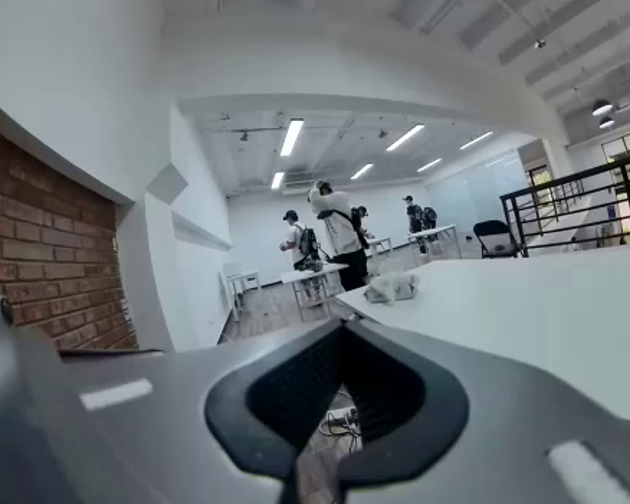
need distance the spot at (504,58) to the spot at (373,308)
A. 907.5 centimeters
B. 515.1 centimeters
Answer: B
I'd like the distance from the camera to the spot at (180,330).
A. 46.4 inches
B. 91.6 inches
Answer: A
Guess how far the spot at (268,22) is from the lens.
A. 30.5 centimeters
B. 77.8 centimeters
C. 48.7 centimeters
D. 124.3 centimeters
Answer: D
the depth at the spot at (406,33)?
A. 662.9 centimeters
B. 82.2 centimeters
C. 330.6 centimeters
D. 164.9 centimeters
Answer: D
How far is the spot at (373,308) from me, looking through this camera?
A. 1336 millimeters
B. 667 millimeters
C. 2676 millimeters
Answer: B
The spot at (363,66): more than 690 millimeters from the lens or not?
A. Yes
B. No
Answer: A
